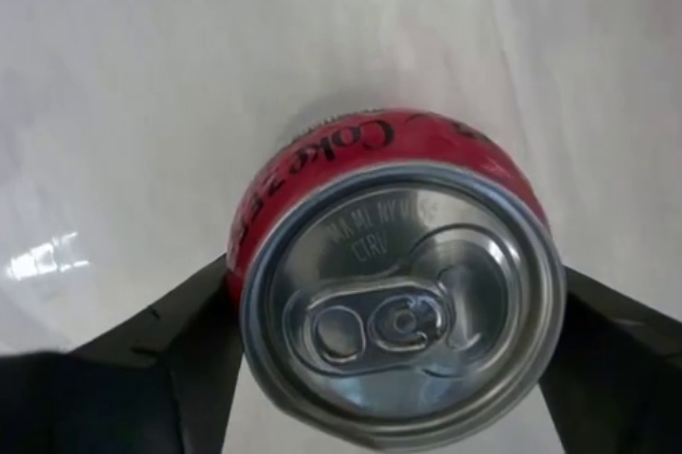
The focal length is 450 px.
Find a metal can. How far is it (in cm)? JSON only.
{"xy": [398, 275], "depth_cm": 7.6}
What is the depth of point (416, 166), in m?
0.072
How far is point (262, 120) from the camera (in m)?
0.195
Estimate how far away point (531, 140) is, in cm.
18.8
